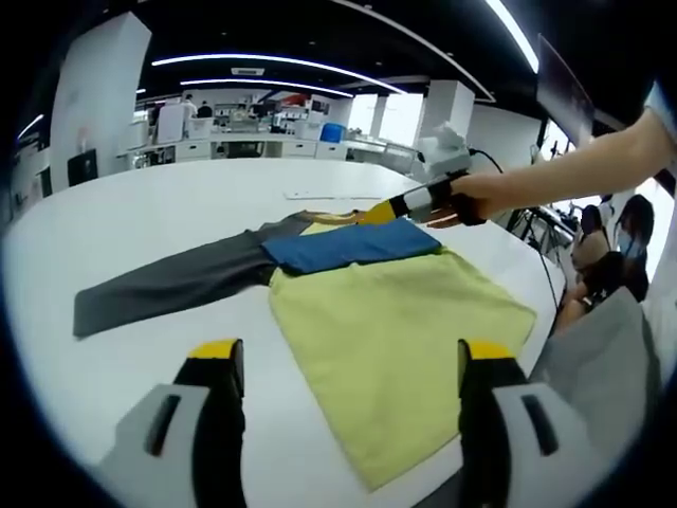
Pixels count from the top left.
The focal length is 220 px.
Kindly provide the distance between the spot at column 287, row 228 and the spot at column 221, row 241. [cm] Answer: 11.8 centimetres
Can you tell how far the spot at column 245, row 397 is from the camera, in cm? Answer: 13.6 centimetres
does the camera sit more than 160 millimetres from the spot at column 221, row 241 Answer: yes
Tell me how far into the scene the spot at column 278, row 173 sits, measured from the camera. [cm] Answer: 75.6 centimetres
